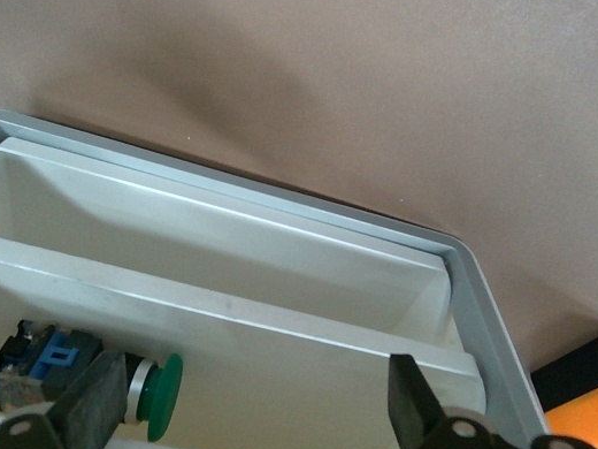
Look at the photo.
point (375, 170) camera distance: 25 cm
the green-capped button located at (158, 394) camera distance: 20 cm
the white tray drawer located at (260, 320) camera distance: 19 cm
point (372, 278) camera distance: 27 cm
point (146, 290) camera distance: 19 cm
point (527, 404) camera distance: 19 cm
